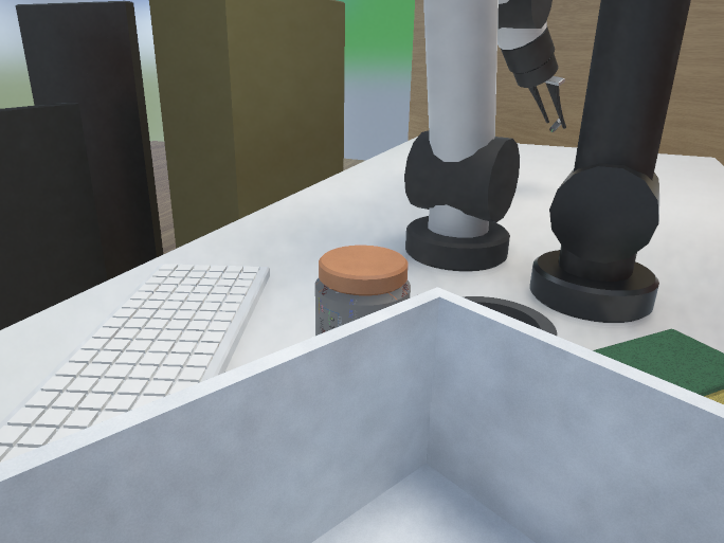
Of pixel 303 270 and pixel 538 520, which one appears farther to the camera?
pixel 303 270

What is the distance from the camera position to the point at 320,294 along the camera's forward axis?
38.6 centimetres

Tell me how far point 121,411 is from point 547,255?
0.460 meters

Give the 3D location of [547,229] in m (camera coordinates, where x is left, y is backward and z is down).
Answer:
(-0.278, -0.814, -0.064)

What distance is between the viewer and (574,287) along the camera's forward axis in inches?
21.09

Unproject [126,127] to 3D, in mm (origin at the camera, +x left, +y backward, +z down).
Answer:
(797, -1774, -487)

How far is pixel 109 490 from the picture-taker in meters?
0.195

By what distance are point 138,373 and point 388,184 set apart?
736mm

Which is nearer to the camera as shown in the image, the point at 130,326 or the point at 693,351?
the point at 693,351

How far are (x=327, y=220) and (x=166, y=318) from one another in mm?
386

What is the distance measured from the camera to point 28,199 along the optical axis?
5.224 feet

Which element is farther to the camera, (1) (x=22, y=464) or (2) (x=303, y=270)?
(2) (x=303, y=270)

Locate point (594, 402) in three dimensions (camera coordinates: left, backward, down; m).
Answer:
(-0.105, -0.248, 0.059)

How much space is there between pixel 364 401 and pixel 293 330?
0.233 meters

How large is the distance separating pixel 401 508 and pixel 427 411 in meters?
0.056

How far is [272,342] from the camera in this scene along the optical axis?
486mm

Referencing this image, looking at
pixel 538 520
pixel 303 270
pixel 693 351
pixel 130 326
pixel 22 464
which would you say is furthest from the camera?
pixel 303 270

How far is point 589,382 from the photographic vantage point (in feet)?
0.811

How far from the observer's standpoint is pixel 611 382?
23.9 cm

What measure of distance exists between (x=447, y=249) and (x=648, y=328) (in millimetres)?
223

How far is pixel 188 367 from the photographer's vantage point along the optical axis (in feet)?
1.358

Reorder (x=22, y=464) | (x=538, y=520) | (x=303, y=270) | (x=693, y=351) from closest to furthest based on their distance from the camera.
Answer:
(x=22, y=464), (x=538, y=520), (x=693, y=351), (x=303, y=270)

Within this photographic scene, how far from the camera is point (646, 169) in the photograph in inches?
19.88
